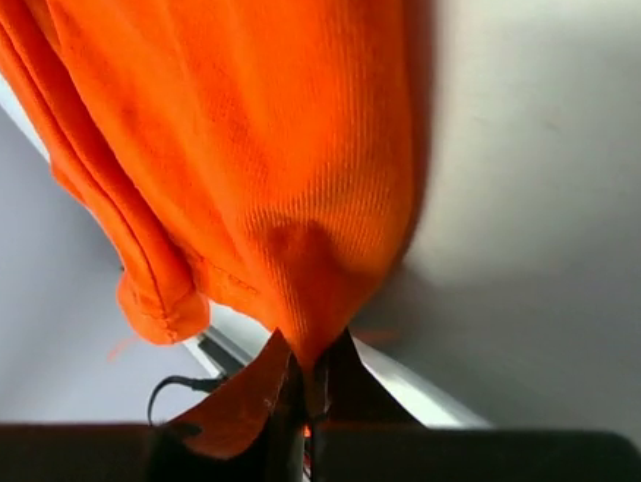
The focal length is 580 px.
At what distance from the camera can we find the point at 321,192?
0.339ft

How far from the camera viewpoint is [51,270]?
57.1 cm

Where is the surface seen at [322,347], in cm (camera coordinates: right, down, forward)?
(0.1, 2.1, 11.3)

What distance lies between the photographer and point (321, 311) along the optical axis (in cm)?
11.8

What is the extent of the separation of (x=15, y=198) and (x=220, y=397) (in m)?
0.527

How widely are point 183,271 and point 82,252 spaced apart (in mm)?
433

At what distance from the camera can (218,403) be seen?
0.087 meters

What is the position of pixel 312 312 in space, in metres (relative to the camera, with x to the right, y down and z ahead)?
(-0.002, 0.015, 0.117)

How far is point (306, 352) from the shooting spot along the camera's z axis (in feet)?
0.361

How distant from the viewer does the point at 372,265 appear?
0.115 metres

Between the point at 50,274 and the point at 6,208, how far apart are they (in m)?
0.075

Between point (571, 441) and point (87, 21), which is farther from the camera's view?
point (87, 21)

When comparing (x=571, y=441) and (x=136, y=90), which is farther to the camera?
(x=136, y=90)

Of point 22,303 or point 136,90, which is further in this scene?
point 22,303

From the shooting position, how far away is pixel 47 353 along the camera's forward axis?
1.915 ft

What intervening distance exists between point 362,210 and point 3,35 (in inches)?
5.28

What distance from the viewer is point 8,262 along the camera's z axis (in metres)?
0.549

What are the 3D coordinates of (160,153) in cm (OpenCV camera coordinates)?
(-4.4, -2.4, 16.2)

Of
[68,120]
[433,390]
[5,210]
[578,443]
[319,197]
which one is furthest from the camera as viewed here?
[5,210]

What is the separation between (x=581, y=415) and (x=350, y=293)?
5.3 centimetres

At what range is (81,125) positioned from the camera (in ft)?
0.586

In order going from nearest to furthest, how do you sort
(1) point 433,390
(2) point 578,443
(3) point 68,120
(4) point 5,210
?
(2) point 578,443 → (1) point 433,390 → (3) point 68,120 → (4) point 5,210

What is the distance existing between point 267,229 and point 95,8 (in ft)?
0.239
